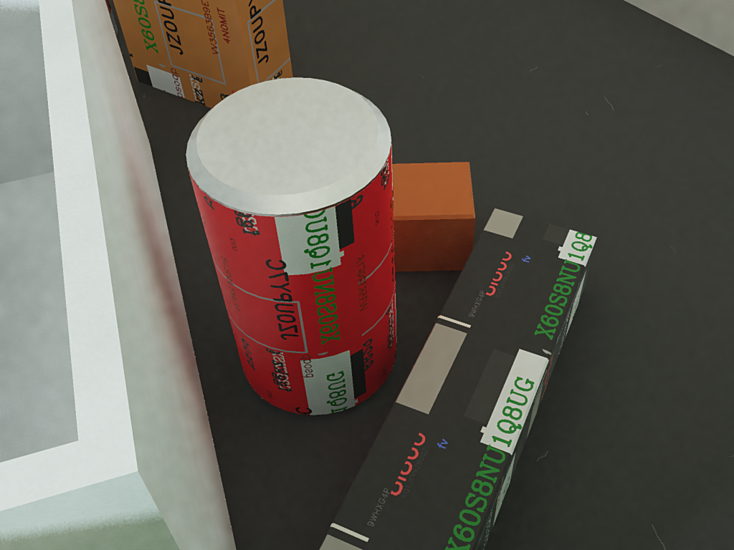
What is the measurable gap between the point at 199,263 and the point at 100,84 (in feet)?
0.503

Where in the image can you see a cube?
(432, 216)

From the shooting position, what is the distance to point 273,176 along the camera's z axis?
0.817 feet

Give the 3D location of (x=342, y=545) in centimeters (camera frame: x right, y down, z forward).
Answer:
(-0.8, 8.6, 26.3)

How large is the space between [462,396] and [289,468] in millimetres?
75

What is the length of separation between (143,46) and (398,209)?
0.660 ft

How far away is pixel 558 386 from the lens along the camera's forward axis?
13.35 inches

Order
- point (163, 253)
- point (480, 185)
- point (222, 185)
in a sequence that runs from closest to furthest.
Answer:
1. point (222, 185)
2. point (163, 253)
3. point (480, 185)

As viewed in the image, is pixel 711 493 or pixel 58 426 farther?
pixel 58 426

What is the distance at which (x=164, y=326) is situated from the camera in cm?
24.7

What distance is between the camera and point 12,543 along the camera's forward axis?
13.6cm

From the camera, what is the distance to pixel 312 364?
0.994 ft

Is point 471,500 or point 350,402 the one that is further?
point 350,402

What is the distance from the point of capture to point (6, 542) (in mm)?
135

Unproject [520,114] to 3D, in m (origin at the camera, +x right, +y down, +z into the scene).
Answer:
(0.085, -0.088, 0.455)

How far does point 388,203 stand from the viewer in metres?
0.273

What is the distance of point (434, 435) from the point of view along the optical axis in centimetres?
28.7

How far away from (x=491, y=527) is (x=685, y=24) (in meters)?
0.349
